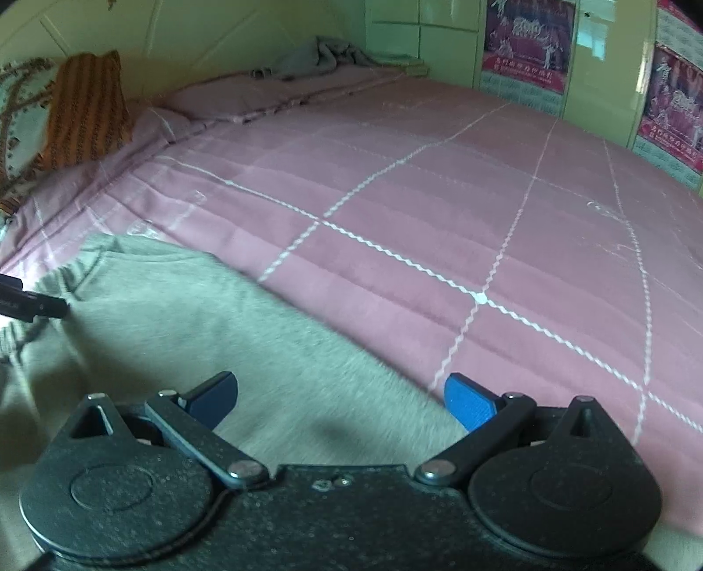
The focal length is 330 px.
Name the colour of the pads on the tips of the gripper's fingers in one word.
Blue
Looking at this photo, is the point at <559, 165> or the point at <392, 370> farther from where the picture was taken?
The point at <559, 165>.
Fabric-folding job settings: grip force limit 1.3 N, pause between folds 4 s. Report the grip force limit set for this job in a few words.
1.3 N
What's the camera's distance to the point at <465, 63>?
~1180mm.
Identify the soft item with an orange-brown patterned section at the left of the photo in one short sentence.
It looks like a pillow or cushion.
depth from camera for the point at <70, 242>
~368mm.
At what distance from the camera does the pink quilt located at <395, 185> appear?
~393mm.
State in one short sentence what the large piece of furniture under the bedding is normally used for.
It is normally used for sleeping or resting on.
